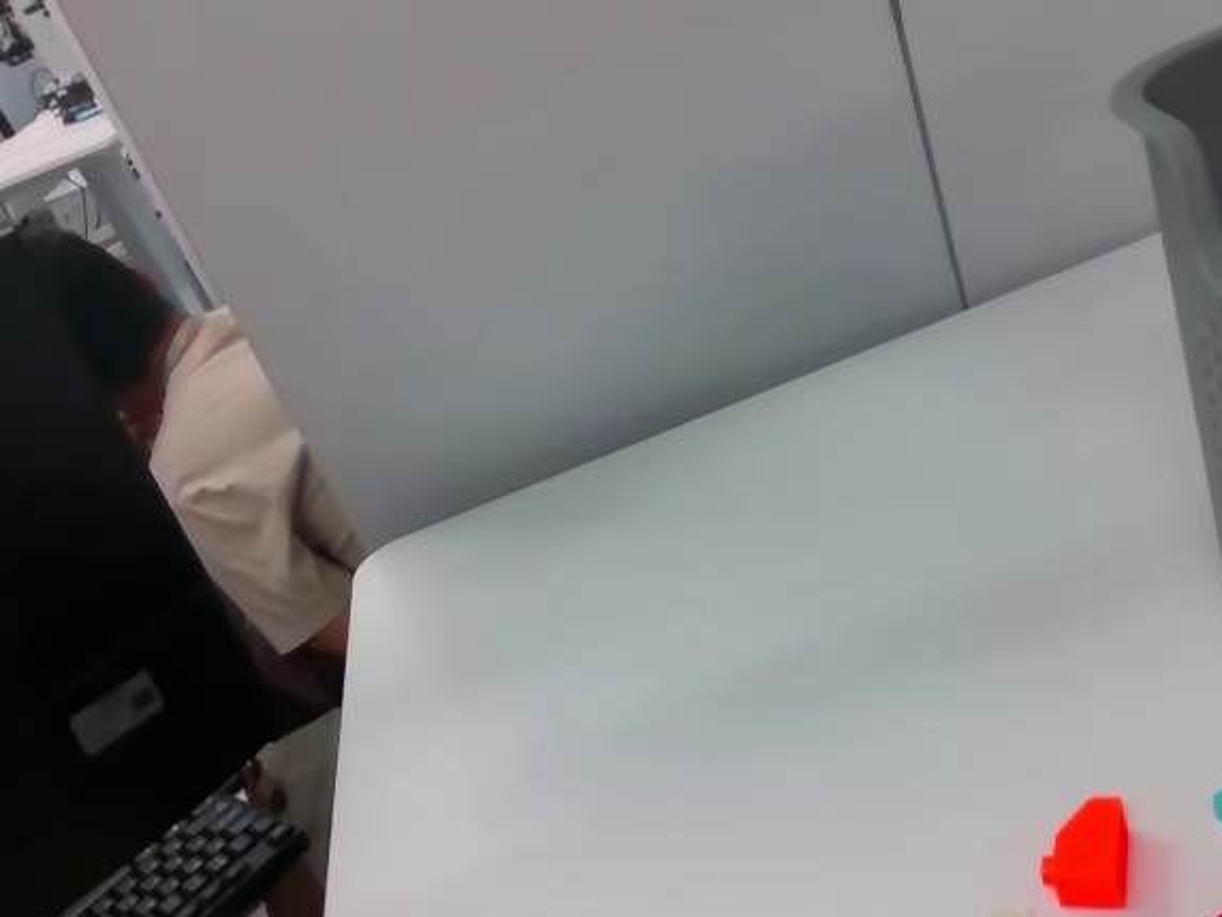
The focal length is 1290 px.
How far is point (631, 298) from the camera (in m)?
0.716
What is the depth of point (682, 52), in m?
0.652
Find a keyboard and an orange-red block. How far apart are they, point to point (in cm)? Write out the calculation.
Keyboard: pixel (148, 907), depth ~ 82.4 cm
Orange-red block: pixel (1090, 849), depth ~ 38.6 cm
Gap in the image plane ~ 48.5 cm
Depth gap = 82.4 - 38.6 = 43.8 cm
Distance = sqrt(gap in the image plane**2 + depth gap**2) = sqrt(48.5**2 + 43.8**2) = 65.4 cm
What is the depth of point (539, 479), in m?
0.760
